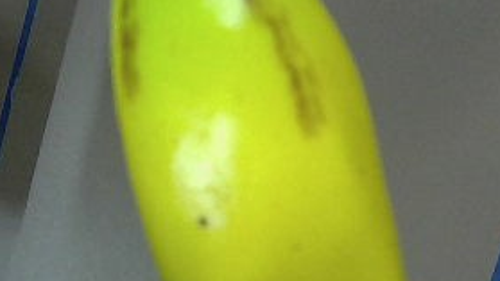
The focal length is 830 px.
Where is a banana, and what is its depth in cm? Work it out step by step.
Location: (241, 97)
Edge pixels: (142, 216), (380, 162)
Span in the image = √((380 - 142)² + (216 - 162)²) = 244 px
Real span ≈ 3.7 cm
Depth = focal length × real span / span in the image = 830 × 3.7 / 244 = 12.6 cm
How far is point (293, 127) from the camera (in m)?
0.117
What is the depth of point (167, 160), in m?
0.118
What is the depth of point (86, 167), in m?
0.592
